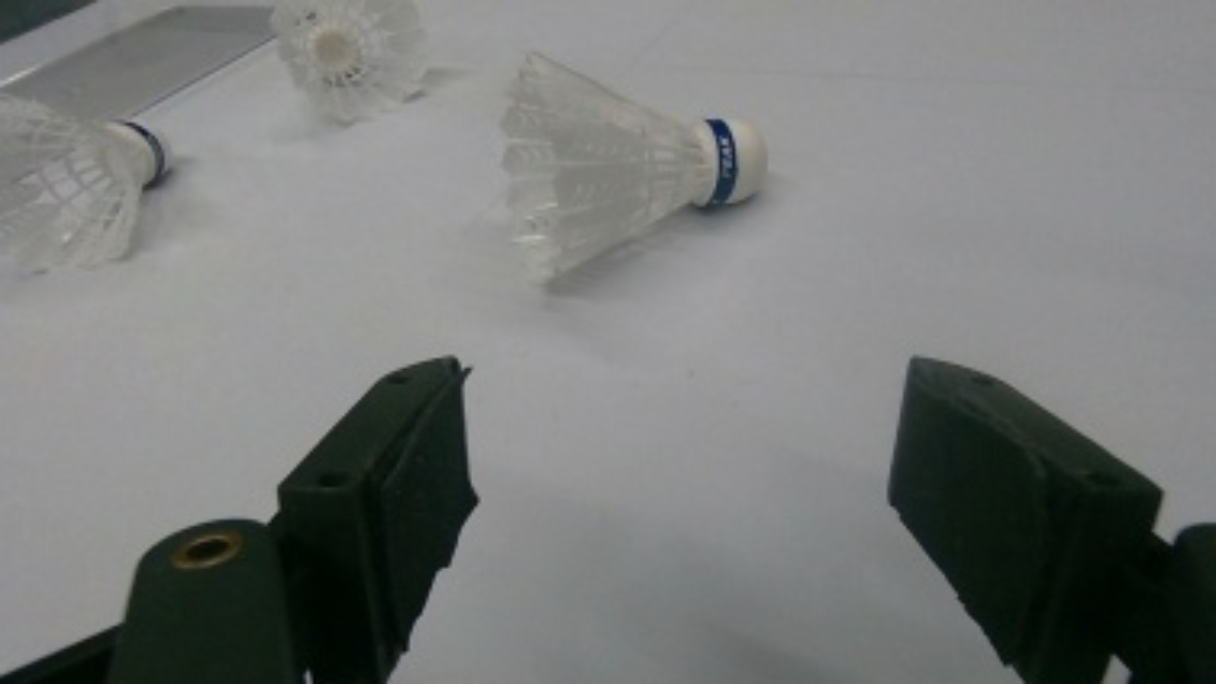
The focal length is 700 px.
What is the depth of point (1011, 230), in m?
0.20
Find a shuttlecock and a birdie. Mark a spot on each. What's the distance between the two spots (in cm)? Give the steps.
Shuttlecock: at (49, 172), depth ≈ 27.4 cm
Birdie: at (608, 166), depth ≈ 18.3 cm
Offset across the image ≈ 22.4 cm
Depth offset = 27.4 - 18.3 = 9.1 cm
Distance = sqrt(offset across the image^2 + depth offset^2) = sqrt(22.4^2 + 9.1^2) = 24.2 cm
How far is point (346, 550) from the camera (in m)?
0.07
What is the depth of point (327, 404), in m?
0.19
